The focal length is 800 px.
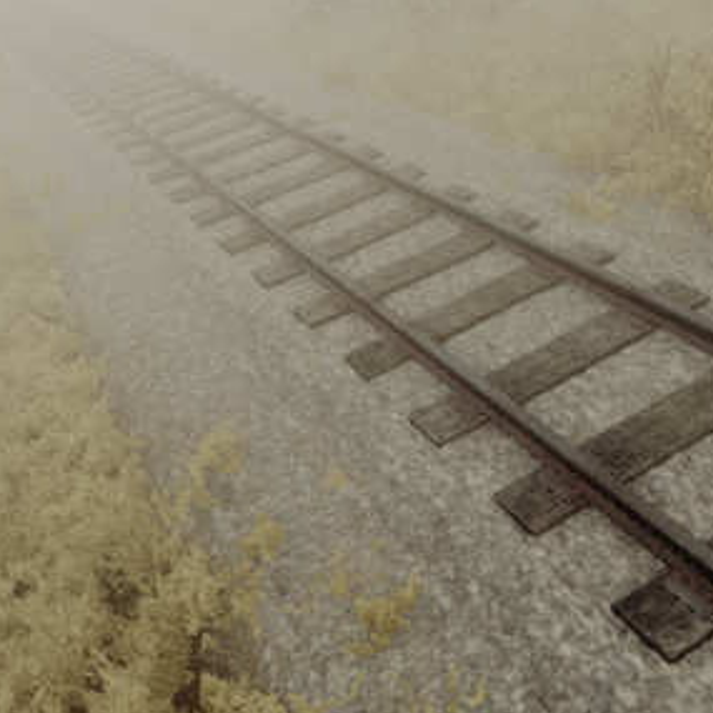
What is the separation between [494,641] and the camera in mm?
4242

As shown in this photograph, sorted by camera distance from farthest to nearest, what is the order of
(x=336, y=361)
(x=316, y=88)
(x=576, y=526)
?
1. (x=316, y=88)
2. (x=336, y=361)
3. (x=576, y=526)

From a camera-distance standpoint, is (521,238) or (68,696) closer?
(68,696)

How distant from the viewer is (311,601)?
4.78m

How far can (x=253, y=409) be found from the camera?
6512 millimetres

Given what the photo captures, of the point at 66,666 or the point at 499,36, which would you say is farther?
the point at 499,36

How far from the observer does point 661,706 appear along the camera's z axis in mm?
3624

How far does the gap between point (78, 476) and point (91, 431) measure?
550 millimetres

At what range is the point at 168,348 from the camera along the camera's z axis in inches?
300

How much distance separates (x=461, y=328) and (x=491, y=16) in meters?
11.2

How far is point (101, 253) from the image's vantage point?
9.93 metres

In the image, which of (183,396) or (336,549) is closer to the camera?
(336,549)

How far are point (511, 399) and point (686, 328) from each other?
58.2 inches

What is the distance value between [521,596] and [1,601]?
12.9 ft

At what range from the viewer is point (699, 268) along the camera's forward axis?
6639mm

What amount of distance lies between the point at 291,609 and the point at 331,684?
0.60 m

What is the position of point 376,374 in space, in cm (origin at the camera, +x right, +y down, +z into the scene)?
(16, 14, 623)

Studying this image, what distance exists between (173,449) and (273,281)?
216 cm

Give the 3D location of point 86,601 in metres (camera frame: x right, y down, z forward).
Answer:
(-1.86, 1.69, 5.50)

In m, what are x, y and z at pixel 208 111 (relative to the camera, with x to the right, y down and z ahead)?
(-2.44, -4.06, 13.41)

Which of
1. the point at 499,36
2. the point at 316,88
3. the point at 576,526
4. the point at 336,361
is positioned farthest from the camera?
the point at 499,36

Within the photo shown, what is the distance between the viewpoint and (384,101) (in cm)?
1243

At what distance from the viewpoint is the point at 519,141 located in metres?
10.1
